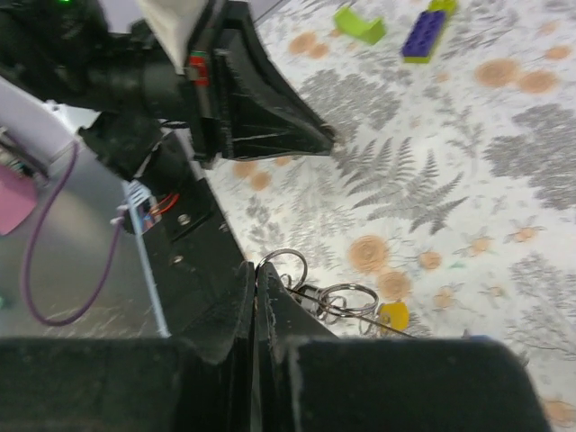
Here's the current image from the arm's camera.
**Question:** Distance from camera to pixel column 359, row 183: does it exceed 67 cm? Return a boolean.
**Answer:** False

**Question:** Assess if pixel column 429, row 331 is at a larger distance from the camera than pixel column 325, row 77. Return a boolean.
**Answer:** False

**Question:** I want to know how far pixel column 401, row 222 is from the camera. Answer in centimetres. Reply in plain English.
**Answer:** It's roughly 39.2 cm from the lens.

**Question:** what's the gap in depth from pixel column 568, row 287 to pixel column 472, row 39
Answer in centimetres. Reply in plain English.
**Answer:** Roughly 15.0 cm farther from the camera.

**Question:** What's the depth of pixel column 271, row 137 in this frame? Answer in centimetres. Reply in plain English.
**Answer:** Roughly 29.9 cm from the viewpoint.

